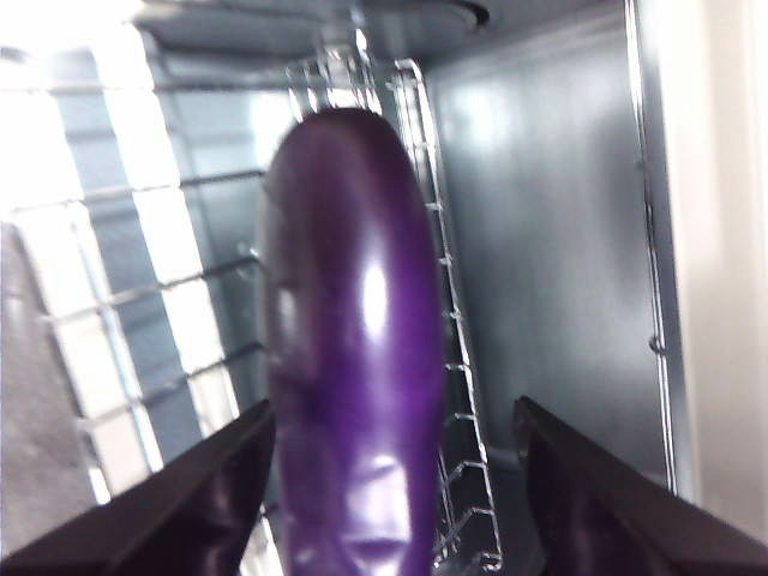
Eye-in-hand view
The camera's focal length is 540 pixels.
| gripper lateral delta to the eggplant at x=353, y=347 | 0.9 cm left. |
| the eggplant at x=353, y=347 height off gripper centerline, wrist view | 2.1 cm up. |
